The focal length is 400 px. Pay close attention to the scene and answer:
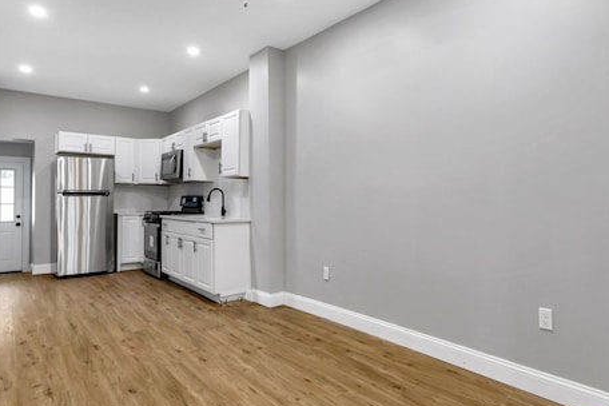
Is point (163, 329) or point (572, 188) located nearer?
point (572, 188)

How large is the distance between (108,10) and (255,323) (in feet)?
10.3

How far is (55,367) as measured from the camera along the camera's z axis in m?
2.86

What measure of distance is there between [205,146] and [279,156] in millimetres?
1656

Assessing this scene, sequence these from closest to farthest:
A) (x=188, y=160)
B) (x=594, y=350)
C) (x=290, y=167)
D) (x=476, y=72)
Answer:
1. (x=594, y=350)
2. (x=476, y=72)
3. (x=290, y=167)
4. (x=188, y=160)

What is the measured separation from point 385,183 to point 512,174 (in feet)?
3.49

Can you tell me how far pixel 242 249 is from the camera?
465 centimetres

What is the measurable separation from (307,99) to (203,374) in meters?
2.74

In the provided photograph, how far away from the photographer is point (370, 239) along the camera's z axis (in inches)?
137

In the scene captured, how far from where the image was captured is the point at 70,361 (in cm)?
297

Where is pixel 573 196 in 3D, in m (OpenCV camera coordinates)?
(1.52, -0.03, 2.20)

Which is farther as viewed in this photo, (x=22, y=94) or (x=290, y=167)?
(x=22, y=94)

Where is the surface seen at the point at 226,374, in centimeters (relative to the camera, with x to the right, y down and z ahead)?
(-51, 112, 271)

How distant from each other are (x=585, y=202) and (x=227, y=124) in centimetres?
383

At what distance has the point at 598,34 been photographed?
208cm

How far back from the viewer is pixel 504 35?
8.25ft

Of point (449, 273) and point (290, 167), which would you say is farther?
point (290, 167)

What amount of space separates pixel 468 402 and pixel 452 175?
144 cm

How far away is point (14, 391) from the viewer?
2.52 m

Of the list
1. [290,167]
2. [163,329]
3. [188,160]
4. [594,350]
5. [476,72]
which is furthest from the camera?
[188,160]

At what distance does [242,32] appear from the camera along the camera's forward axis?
409 centimetres

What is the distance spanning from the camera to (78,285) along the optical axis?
5.65 metres

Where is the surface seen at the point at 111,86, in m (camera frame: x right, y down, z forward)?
(-2.83, -1.73, 6.06)
